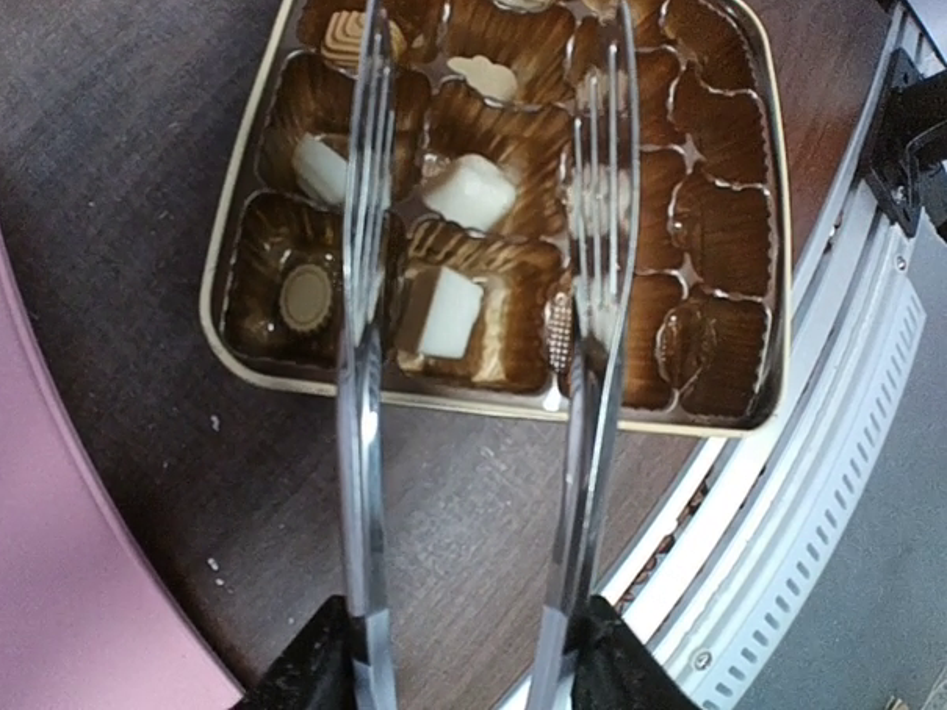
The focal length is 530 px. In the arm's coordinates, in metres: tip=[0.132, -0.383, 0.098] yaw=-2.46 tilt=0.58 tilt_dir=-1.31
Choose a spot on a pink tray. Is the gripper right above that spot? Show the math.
Pink tray: pixel (61, 623)
Where the gripper would land: (399, 524)
Error right in the image ≈ -0.132 m
Error up in the image ≈ -0.045 m
Image right, in the arm's axes = (cos(yaw), sin(yaw)) = (cos(-2.46), sin(-2.46)) = (-0.777, -0.630)
Image up, in the arm's axes = (-sin(yaw), cos(yaw)) = (0.630, -0.777)
Move = error right × image right + error up × image up = -0.132 × (-0.777, -0.630) + (-0.045) × (0.630, -0.777) = (0.074, 0.118) m
Goal = tip + move = (0.132, -0.383) + (0.074, 0.118) = (0.206, -0.265) m
Length of the move = √(0.074² + 0.118²) = 0.139 m
Lined up (within 0.02 m)? 0.139 ≥ 0.02, so no
